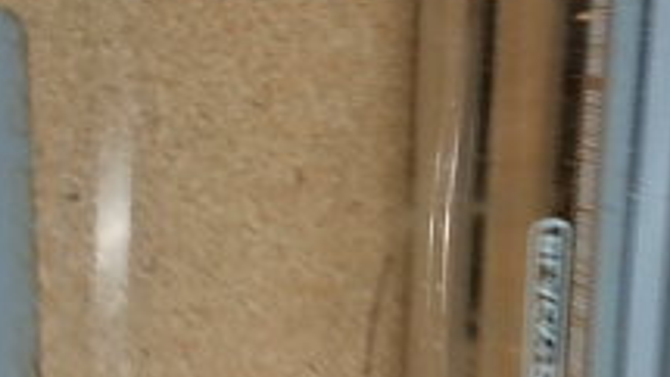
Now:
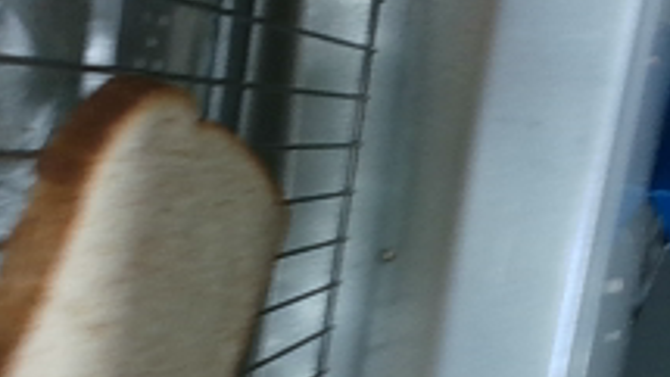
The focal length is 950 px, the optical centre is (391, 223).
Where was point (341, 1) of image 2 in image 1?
out of view
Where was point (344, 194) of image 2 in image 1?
out of view
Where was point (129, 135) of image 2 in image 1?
out of view
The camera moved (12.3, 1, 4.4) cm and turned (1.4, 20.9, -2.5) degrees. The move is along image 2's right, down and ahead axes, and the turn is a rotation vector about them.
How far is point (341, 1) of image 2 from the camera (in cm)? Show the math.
Match in image 1: out of view, so can't triangulate
Estimated depth ≈ 37.5 cm
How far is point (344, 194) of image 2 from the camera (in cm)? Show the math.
Match in image 1: out of view, so can't triangulate
Estimated depth ≈ 38.6 cm
